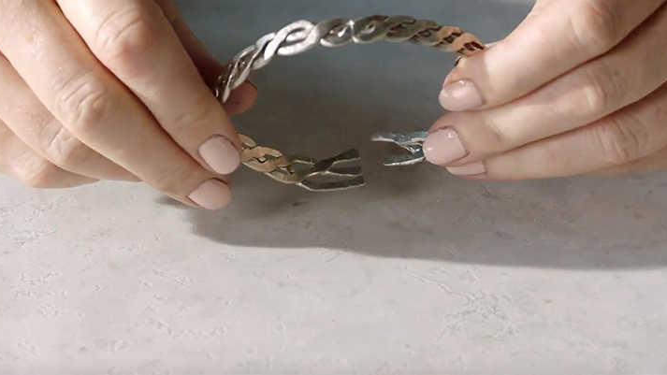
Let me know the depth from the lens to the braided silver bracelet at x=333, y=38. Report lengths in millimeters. 337 mm
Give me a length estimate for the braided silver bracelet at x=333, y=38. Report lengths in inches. 3 in
